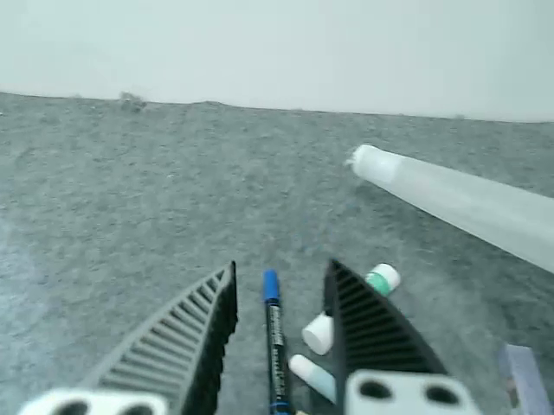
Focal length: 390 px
Out of point (167, 118) and the blue marker @ (273, 333), which is closer in?
A: point (167, 118)
B: the blue marker @ (273, 333)
=> B
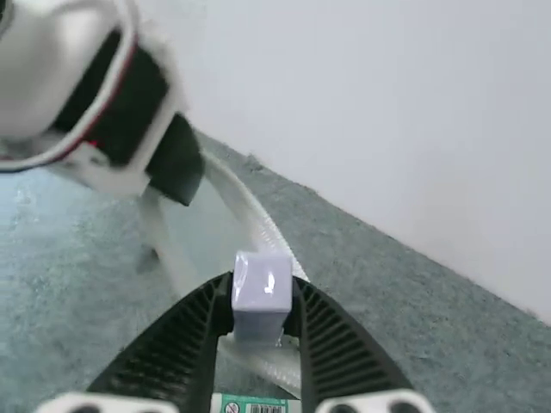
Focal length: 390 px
Out of point (505, 107) and the eraser-like block @ (263, 289), which is closer in?
A: the eraser-like block @ (263, 289)
B: point (505, 107)
=> A
